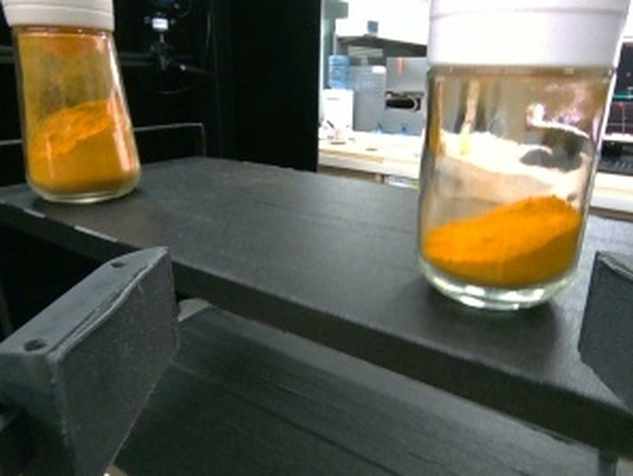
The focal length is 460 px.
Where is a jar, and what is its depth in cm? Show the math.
Position in the image: (525, 39)
Edges: (426, 135), (598, 147)
Size in pixels = √((598 − 426)² + (147 − 135)²) = 172 px
Actual size ≈ 5.0 cm
Distance from the camera = focal length × actual size ÷ size in pixels = 460 × 5.0 ÷ 172 = 13.4 cm
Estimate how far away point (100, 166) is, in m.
0.263
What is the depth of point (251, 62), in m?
1.513
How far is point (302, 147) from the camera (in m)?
1.669
